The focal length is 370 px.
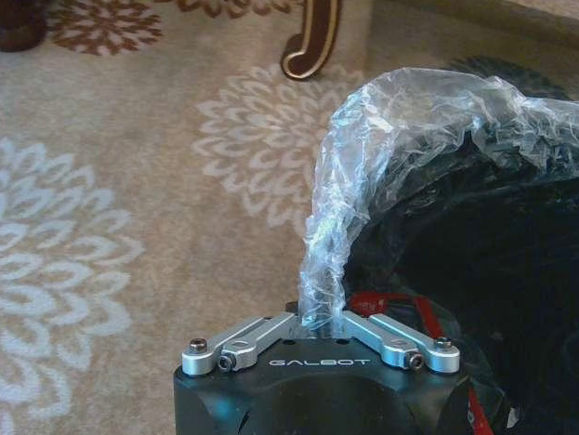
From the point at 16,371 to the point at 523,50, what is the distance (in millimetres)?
1240

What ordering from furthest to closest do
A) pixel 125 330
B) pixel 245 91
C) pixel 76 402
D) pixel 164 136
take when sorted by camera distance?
pixel 245 91, pixel 164 136, pixel 125 330, pixel 76 402

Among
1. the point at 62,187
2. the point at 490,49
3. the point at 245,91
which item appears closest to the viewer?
the point at 62,187

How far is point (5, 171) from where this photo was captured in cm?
52.1

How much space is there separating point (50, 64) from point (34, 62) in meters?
0.026

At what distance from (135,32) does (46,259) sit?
20.27 inches

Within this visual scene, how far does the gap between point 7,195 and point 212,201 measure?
27.8cm

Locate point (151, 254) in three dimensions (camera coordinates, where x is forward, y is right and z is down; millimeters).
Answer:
(488, -184, 49)

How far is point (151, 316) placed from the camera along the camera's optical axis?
0.444 metres

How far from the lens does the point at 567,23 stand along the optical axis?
109.7 centimetres

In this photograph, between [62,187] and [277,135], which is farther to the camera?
[277,135]

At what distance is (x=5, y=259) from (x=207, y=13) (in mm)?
657

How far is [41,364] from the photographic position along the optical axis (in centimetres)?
39.6

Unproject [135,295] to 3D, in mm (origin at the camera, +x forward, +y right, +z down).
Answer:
(455, -193, 97)

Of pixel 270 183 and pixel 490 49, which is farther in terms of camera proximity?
pixel 490 49

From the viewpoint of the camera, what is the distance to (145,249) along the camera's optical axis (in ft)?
1.609

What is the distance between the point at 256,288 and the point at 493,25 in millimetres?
1022

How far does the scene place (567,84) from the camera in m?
0.906

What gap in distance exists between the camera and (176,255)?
493 millimetres

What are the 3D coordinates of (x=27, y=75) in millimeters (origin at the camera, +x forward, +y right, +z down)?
(631, -453, -245)

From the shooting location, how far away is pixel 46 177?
52.6 centimetres

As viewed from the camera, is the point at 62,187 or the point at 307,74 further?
the point at 307,74

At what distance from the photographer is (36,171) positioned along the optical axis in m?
0.530
